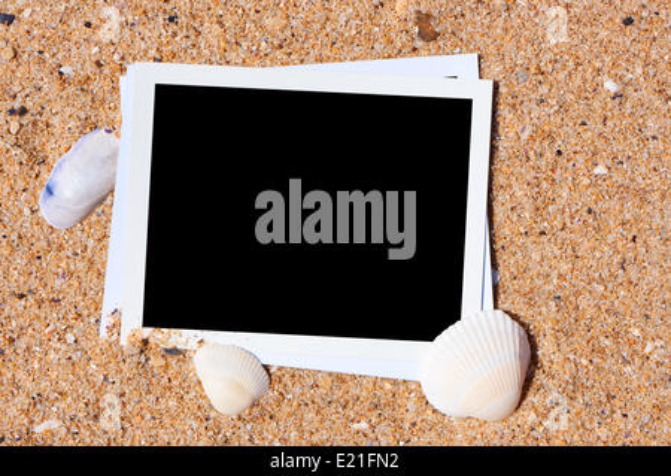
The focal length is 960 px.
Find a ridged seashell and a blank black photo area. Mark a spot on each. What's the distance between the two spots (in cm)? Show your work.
Ridged seashell: at (477, 367), depth ≈ 34.4 cm
Blank black photo area: at (307, 211), depth ≈ 34.8 cm
Difference in the image plane ≈ 8.3 cm
Depth difference = 34.8 − 34.4 = 0.4 cm
Straight-line distance = √(difference in the image plane² + depth difference²) = √(8.3² + 0.4²) = 8.3 cm
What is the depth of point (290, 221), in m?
0.348
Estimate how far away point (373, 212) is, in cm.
34.8
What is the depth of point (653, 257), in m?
0.349
